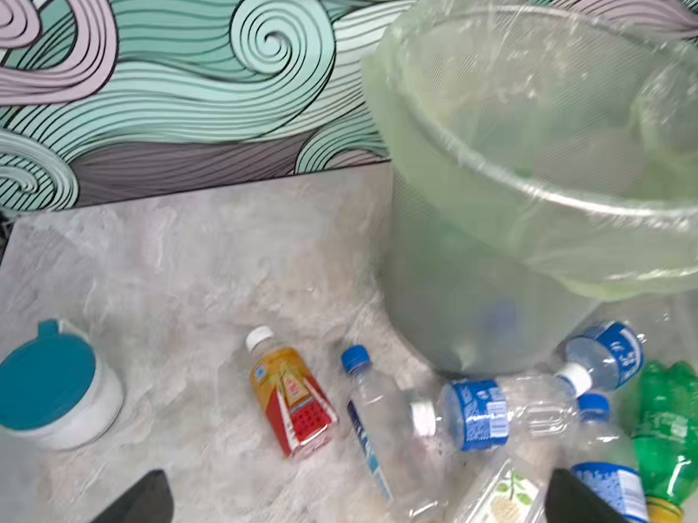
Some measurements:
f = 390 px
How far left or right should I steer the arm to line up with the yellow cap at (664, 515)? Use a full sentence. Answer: The side offset from the fingertips to the yellow cap at (664, 515) works out to 27.1 centimetres to the right.
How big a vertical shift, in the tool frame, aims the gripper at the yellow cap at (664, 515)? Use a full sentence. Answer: According to the wrist camera, the yellow cap at (664, 515) sits relative to the claw's center line at 24.9 centimetres down.
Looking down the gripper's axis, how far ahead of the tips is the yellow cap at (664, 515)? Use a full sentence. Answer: Only counting the approach direction, the yellow cap at (664, 515) is forward of the fingertip plane by 14.6 centimetres.
